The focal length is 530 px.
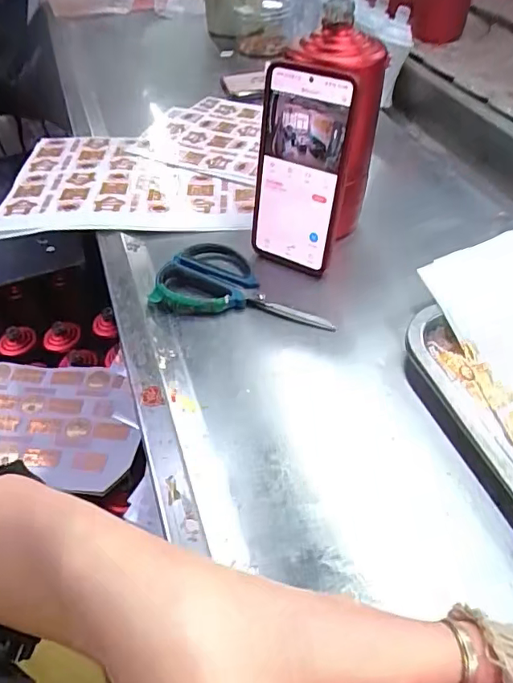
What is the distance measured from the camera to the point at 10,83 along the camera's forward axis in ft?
4.041

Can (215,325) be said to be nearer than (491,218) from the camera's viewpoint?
Yes

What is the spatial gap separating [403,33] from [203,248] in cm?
51.7

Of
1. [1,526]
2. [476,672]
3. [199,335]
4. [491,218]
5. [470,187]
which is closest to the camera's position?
[476,672]

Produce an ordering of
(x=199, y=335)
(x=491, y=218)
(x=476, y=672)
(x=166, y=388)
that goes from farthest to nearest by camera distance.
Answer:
(x=491, y=218) → (x=199, y=335) → (x=166, y=388) → (x=476, y=672)

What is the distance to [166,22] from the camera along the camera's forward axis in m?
1.100

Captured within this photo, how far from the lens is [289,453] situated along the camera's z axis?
359 millimetres

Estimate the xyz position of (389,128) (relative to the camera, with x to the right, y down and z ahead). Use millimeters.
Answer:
(185, -296, 729)

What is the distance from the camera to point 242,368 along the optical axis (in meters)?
0.418

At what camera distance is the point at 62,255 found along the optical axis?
1196 millimetres

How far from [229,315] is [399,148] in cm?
39.2

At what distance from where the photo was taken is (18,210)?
1.859 feet

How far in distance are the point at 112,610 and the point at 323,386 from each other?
0.263 meters

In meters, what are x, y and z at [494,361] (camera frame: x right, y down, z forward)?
(0.182, 0.015, 0.402)

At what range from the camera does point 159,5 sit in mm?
1115

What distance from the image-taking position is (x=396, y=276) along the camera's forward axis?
49.1 cm

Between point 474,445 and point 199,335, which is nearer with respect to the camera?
point 474,445

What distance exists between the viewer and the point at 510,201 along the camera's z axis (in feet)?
1.921

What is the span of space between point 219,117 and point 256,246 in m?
0.323

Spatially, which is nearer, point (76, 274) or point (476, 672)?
point (476, 672)

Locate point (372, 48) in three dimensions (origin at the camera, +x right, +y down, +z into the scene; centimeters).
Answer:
(9.8, -24.8, 44.5)

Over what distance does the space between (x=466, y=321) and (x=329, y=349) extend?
0.110m

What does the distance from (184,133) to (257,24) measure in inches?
17.56
